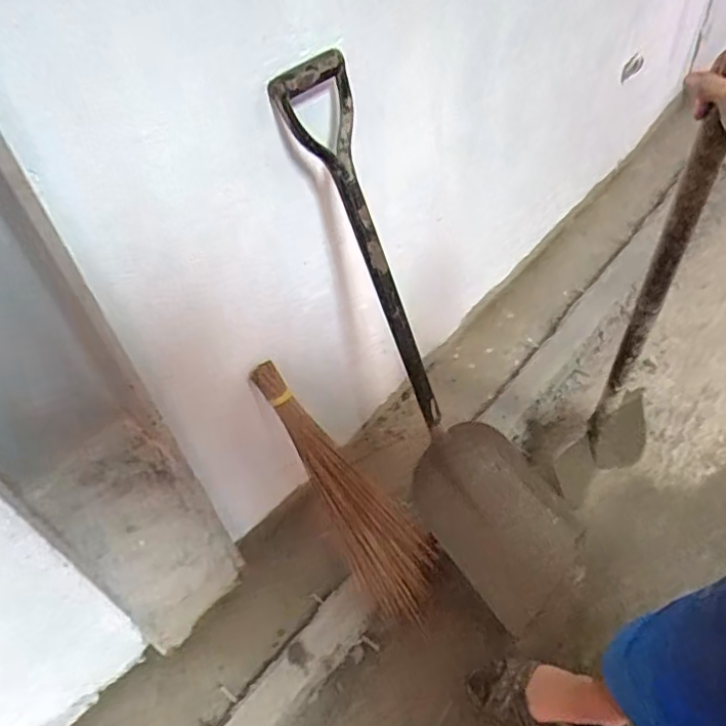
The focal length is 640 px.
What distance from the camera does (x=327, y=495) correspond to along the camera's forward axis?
120.1 centimetres

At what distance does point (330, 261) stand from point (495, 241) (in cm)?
64.1

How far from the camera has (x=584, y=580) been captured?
1.263m

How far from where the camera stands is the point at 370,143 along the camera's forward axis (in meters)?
1.151

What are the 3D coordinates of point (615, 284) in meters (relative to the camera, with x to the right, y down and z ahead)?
(0.673, -0.209, 1.707)

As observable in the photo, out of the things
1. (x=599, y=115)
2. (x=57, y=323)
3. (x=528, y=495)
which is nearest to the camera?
(x=57, y=323)

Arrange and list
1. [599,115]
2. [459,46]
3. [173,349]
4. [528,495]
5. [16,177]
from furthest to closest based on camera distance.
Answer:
1. [599,115]
2. [528,495]
3. [459,46]
4. [173,349]
5. [16,177]

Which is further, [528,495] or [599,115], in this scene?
[599,115]

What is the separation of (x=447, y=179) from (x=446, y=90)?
0.179 meters

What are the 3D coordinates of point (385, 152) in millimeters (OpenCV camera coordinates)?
(42, -388, 1190)

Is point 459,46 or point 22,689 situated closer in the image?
point 22,689

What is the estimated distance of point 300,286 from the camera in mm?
1154

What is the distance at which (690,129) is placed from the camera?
2185 millimetres

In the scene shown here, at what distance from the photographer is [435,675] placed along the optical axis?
3.925 ft

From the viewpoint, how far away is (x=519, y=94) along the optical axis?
143.6 centimetres

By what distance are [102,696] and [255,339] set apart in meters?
0.759

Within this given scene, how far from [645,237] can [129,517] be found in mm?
1551

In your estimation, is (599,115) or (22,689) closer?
(22,689)

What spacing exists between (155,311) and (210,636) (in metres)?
0.726

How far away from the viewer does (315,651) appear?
118.9 cm

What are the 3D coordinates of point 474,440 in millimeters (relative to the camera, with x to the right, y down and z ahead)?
(224, 156, 1284)

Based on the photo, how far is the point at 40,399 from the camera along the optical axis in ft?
2.827

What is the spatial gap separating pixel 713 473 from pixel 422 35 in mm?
1090
